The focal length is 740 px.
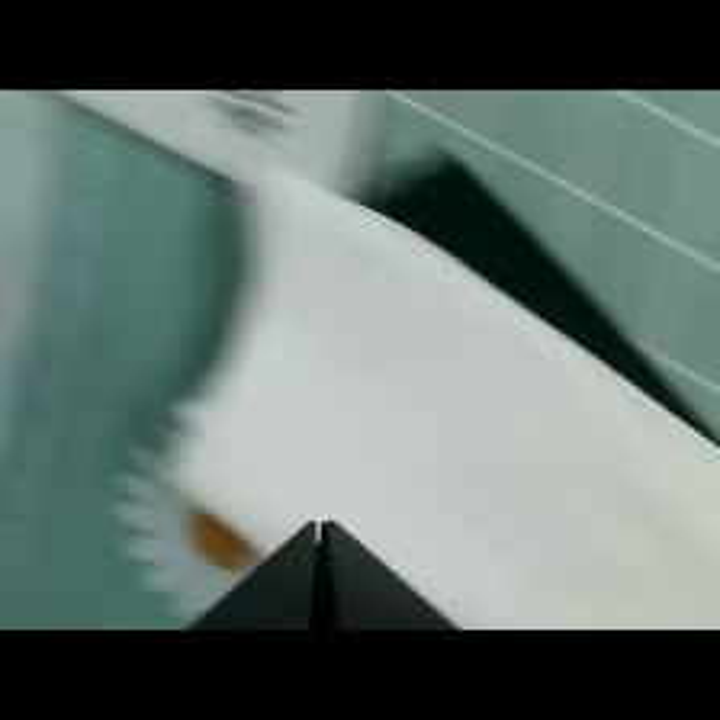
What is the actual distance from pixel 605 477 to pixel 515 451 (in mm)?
49

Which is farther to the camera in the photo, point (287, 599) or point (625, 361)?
point (625, 361)

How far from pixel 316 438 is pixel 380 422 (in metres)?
0.039

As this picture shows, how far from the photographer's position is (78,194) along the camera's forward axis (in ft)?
1.509

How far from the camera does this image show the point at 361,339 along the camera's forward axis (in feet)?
1.391

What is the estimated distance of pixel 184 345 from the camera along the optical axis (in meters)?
0.446

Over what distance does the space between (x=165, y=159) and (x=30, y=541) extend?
26.1cm

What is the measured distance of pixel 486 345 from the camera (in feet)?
1.341

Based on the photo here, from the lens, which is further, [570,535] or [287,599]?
[570,535]

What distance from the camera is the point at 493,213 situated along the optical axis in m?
0.408

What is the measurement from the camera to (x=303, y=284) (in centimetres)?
43.0

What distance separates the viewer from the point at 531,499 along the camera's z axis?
1.333 feet

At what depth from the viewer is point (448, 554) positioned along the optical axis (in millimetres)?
416

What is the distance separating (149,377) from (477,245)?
0.687 feet

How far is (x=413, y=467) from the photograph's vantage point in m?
0.419

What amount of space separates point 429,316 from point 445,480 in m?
0.093

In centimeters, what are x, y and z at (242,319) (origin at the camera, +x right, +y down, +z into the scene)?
(-4.2, -4.8, 43.9)

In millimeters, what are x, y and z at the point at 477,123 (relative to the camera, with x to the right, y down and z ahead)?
(91, -153, 407)

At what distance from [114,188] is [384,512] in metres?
0.257

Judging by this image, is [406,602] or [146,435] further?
[146,435]

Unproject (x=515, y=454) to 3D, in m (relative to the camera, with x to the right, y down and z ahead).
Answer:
(0.112, 0.030, 0.407)
